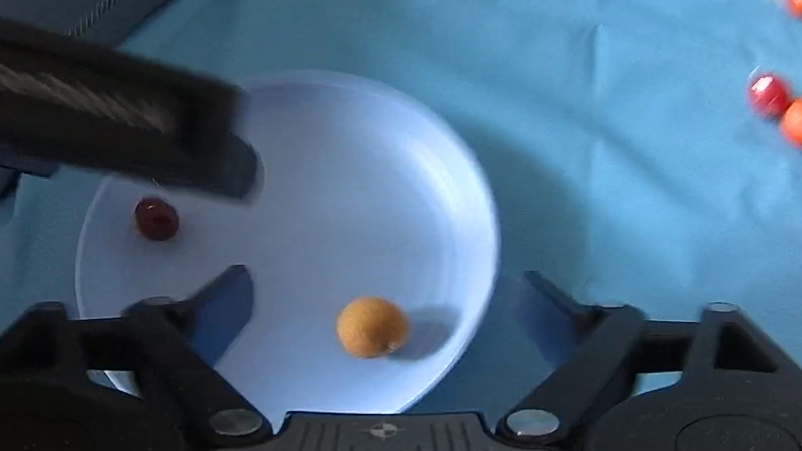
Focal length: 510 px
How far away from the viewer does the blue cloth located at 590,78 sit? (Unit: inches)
Close to 12.1 inches.
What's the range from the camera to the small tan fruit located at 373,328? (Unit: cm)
The small tan fruit located at 373,328 sits about 18.7 centimeters away.
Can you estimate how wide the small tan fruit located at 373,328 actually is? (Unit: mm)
It measures about 29 millimeters.
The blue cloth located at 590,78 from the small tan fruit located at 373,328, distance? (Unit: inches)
Approximately 8.5 inches.
